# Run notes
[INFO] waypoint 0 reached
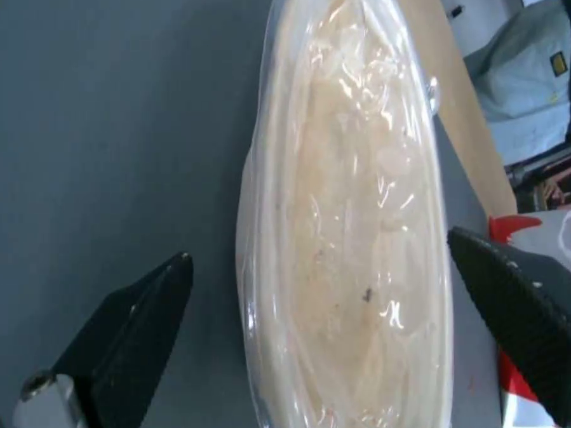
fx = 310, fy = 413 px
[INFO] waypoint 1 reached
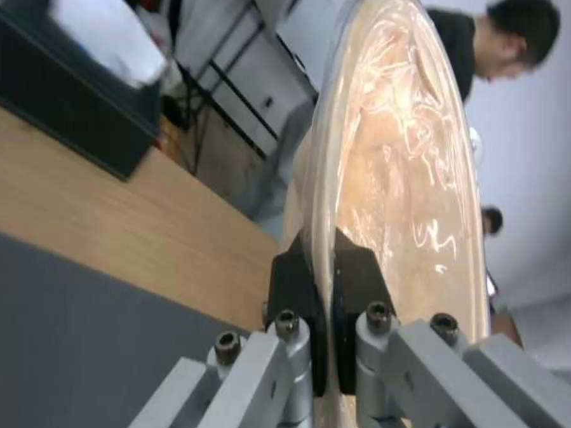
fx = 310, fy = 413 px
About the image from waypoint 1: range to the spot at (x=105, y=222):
16.8 in
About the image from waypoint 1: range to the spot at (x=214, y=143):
100.3 in
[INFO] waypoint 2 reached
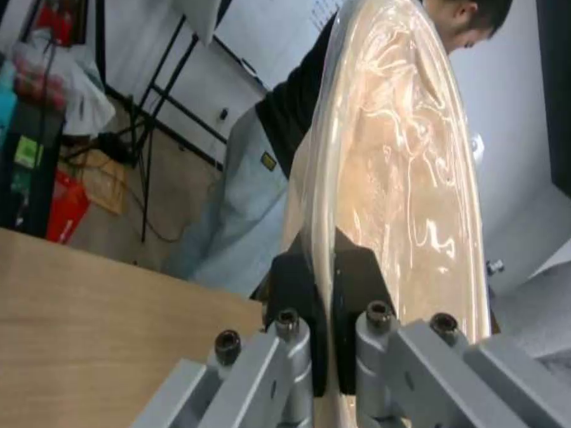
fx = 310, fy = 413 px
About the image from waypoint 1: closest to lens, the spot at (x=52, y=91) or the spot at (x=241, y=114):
the spot at (x=52, y=91)
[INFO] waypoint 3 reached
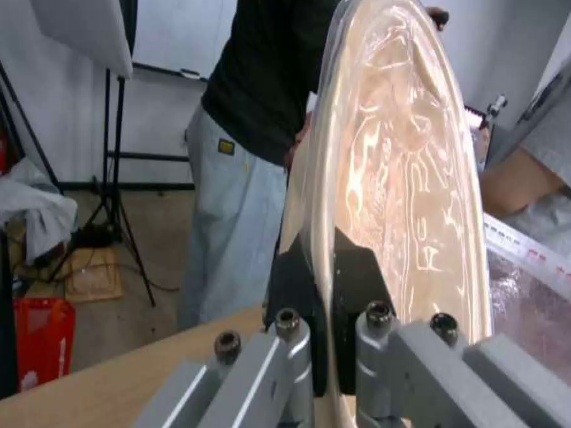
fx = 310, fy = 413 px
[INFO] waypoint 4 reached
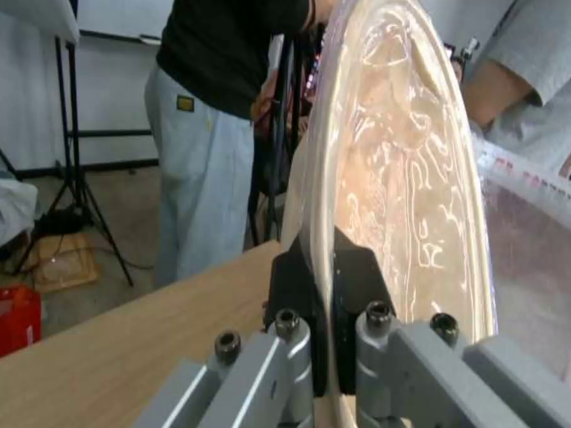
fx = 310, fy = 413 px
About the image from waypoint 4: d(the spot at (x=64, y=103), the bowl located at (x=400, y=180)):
88.4 in
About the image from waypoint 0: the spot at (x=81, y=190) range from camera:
4.3 in
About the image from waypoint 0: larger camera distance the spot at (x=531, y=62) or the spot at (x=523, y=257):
the spot at (x=531, y=62)
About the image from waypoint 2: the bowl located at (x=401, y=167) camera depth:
7.3 in
